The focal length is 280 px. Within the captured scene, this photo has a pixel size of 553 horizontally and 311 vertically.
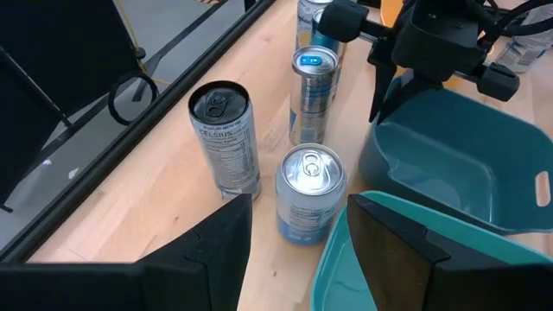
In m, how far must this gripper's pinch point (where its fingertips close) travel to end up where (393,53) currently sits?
0.177

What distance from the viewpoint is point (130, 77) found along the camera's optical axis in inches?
57.18

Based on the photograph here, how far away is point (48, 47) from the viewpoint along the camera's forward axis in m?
1.290

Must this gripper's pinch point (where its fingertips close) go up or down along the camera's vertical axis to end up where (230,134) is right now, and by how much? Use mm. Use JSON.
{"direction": "up", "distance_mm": 40}

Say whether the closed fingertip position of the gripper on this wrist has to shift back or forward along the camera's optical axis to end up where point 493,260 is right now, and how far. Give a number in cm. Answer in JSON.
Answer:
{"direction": "back", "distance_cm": 4.9}

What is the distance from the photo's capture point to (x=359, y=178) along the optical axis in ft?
1.248

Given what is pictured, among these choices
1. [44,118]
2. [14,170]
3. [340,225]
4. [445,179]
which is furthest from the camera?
[44,118]

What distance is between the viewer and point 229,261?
73 millimetres

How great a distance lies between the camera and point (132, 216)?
35.2 cm

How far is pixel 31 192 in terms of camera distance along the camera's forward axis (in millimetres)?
1352

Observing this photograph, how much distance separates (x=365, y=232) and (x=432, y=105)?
0.342m

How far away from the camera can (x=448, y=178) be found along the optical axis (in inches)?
14.79

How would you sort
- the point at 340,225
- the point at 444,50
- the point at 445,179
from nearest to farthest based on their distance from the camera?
the point at 444,50 → the point at 340,225 → the point at 445,179

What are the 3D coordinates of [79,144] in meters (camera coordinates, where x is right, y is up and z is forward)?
(-1.082, 0.073, 1.508)

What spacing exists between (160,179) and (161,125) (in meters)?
0.099

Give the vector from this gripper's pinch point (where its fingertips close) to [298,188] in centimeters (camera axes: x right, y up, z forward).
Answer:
(0.7, -0.7, 12.9)

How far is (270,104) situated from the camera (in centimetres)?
46.1

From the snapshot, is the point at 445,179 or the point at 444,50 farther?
the point at 445,179

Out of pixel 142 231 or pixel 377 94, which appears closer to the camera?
pixel 377 94

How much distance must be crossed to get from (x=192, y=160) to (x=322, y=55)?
226 mm

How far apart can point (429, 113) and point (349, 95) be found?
13.5 cm

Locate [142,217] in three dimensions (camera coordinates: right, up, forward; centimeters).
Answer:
(-17.2, -7.5, 35.1)

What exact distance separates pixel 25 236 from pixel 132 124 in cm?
18.7

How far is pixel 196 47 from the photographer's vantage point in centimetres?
207.0

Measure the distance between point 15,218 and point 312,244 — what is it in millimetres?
1583

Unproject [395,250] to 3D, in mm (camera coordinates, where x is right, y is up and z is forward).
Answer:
(30, -24, 72)

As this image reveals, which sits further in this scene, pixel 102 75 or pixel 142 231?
pixel 102 75
